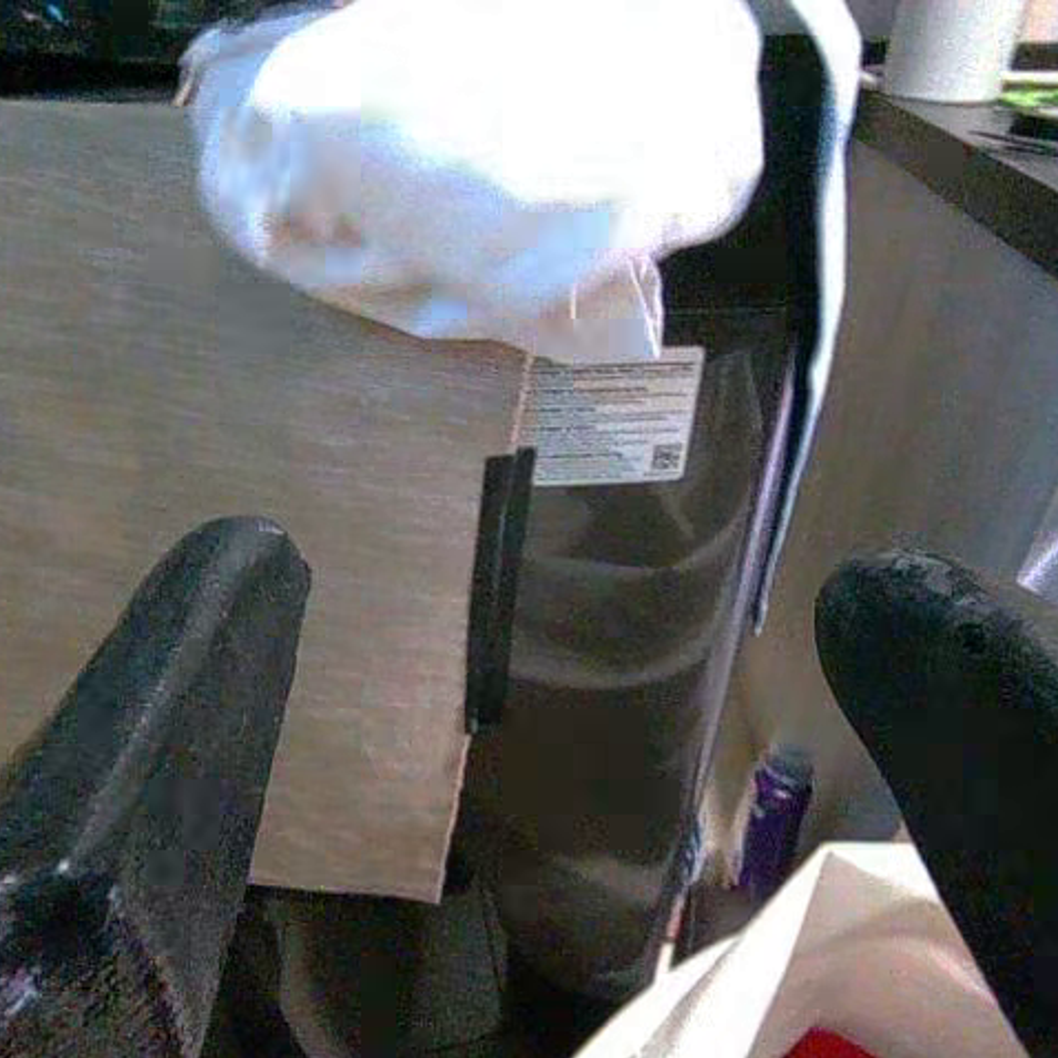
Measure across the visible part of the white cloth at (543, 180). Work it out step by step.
Physical size ≈ 15.5 cm
Edge pixels: (200, 180), (758, 180)
Size in pixels = 758 - 200 = 558 px
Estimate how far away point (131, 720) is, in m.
0.065
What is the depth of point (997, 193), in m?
0.615
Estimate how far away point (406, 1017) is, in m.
0.818
